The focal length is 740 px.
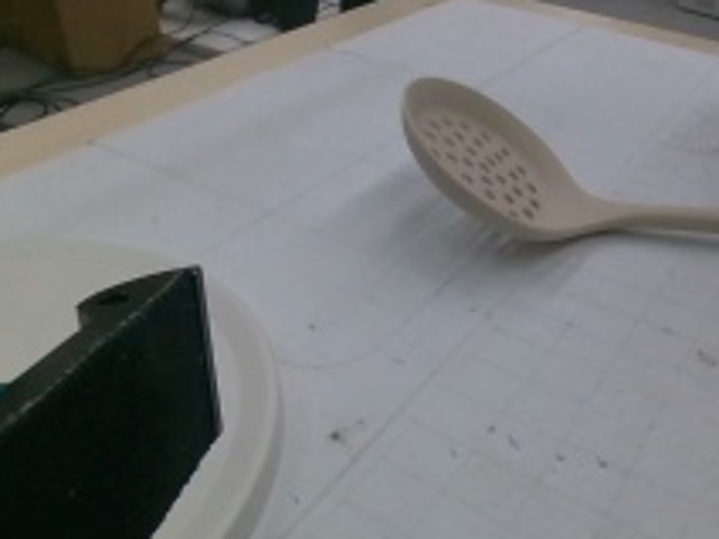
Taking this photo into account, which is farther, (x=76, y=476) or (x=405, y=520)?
(x=405, y=520)

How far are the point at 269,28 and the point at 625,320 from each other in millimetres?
2331

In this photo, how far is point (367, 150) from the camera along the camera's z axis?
0.425 metres

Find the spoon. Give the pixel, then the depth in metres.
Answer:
(666, 218), 0.345 metres

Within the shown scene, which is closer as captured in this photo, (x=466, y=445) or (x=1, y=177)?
(x=466, y=445)

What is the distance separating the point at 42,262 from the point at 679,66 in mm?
467

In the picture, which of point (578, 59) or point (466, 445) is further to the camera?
point (578, 59)

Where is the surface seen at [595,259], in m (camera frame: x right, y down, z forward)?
(0.110, -0.005, 0.332)

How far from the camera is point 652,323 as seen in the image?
29.3 cm

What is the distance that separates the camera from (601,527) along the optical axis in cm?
21.6

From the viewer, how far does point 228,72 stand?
528 mm

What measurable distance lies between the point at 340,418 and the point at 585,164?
0.234 meters

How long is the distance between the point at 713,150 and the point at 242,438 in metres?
0.339

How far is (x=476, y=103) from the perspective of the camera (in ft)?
1.217

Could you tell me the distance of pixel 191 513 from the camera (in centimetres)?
21.6

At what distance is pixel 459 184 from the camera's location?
1.030 feet

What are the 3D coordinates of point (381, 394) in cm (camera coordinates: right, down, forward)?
(0.9, 4.5, 26.7)

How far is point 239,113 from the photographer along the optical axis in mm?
468
